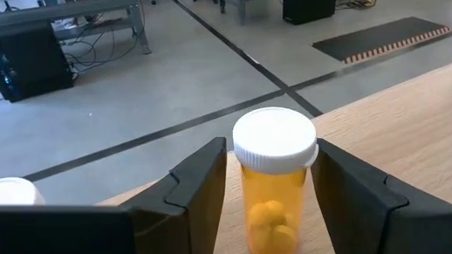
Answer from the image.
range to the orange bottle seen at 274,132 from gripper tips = 2 cm
